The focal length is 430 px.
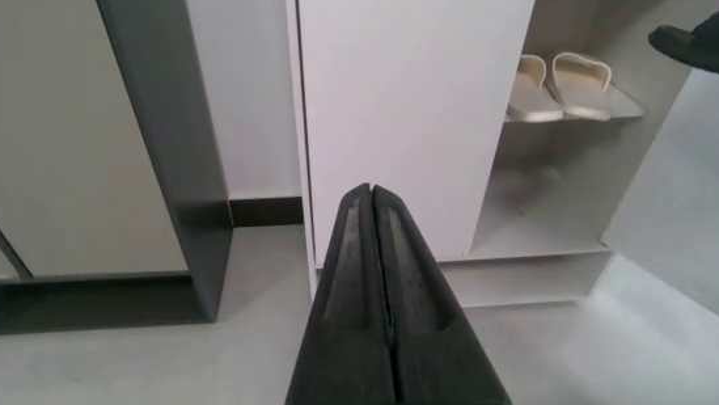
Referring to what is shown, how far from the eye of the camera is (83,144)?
0.44m

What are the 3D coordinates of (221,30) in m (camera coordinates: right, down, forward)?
(-0.199, -0.248, 0.616)

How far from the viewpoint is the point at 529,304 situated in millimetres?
700

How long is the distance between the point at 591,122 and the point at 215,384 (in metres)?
0.66

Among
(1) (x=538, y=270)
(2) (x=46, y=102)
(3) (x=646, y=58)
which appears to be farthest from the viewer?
(1) (x=538, y=270)

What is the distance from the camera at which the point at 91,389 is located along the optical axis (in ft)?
1.83

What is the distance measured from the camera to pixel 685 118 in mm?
495

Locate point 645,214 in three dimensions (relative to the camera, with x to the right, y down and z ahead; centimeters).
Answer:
(36.3, 1.5, 56.2)

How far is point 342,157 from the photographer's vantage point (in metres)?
0.48

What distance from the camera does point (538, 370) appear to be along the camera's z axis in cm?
60.9

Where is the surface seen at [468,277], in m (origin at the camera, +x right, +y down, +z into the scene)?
(0.173, 0.120, 0.694)

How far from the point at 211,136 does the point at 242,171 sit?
91 millimetres

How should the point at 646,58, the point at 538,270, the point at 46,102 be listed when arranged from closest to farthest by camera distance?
the point at 46,102
the point at 646,58
the point at 538,270

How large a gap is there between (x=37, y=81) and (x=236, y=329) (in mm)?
414

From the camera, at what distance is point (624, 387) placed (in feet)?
1.96

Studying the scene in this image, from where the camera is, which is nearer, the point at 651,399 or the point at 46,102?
the point at 46,102

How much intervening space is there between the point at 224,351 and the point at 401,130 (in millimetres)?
410

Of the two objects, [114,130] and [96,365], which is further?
[96,365]

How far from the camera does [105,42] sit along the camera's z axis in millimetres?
384

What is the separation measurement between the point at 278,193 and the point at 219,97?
0.21m

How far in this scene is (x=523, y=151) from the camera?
77.0cm

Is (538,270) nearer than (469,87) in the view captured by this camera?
No

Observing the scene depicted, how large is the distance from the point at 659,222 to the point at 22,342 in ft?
2.96
